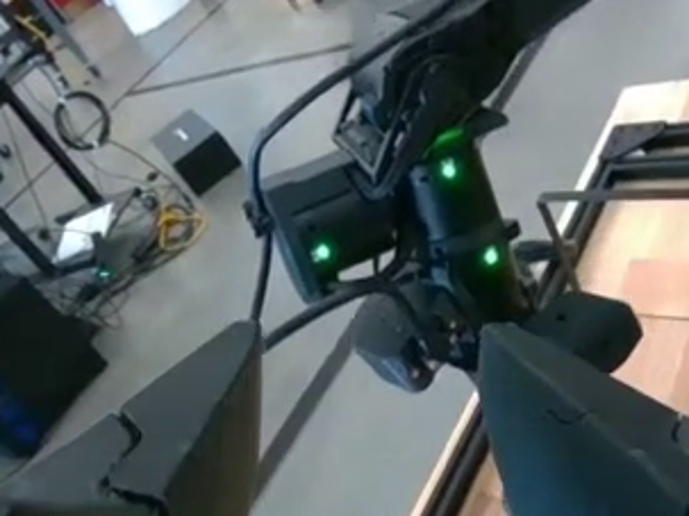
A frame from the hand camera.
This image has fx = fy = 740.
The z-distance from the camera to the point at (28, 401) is 254 cm.
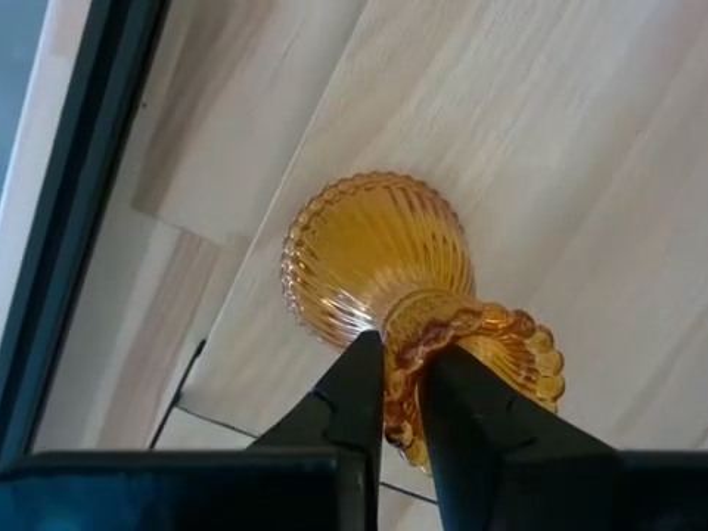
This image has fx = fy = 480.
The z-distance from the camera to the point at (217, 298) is 23 cm.
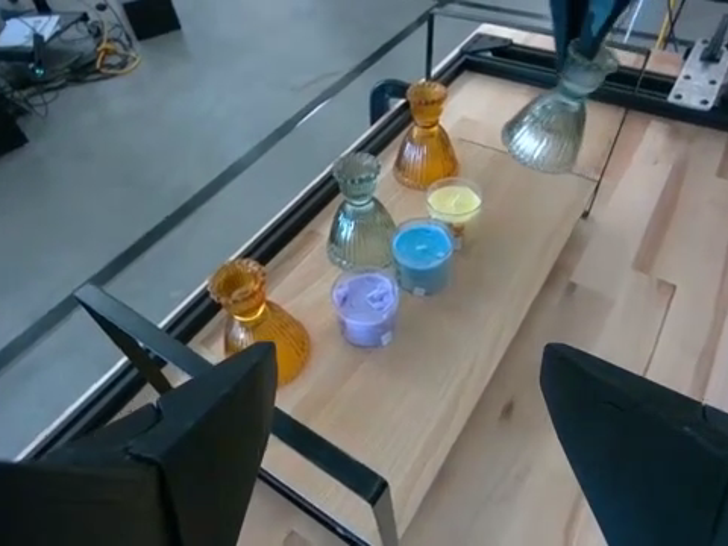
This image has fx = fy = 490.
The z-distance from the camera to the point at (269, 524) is 35 cm.
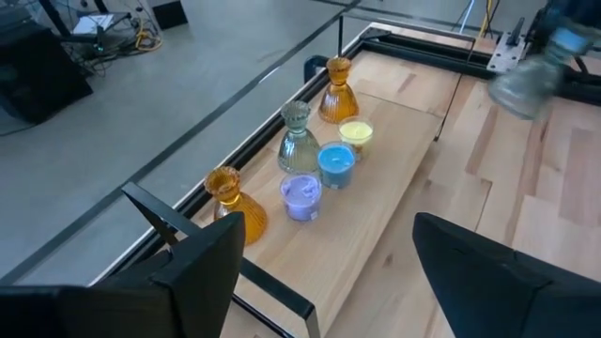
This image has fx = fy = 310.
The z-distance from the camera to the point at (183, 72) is 238 cm.
